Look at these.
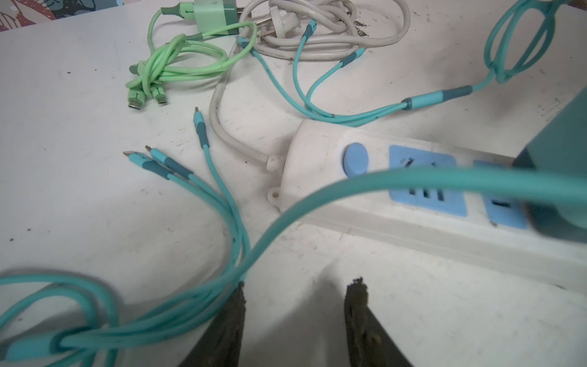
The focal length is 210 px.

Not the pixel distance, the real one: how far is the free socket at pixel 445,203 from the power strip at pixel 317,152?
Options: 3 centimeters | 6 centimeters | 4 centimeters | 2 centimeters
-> 6 centimeters
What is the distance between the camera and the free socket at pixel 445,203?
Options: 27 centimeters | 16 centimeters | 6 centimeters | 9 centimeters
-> 9 centimeters
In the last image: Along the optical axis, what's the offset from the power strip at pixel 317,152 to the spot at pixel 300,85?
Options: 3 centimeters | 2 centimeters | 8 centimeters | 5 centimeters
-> 8 centimeters
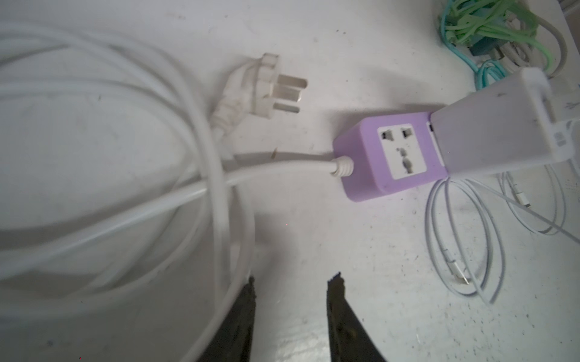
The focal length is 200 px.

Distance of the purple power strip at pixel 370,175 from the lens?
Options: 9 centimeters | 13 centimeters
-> 13 centimeters
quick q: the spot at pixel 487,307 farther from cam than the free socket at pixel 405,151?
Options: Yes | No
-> Yes
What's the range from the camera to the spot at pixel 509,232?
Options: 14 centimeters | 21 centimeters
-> 21 centimeters
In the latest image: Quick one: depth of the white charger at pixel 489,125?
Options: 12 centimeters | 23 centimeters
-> 12 centimeters
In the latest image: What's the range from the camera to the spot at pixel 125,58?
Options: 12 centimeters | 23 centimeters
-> 12 centimeters
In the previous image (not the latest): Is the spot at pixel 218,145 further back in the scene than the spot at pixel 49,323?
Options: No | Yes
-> Yes
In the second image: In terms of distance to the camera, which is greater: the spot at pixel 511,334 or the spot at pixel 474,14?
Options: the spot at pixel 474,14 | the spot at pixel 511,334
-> the spot at pixel 474,14
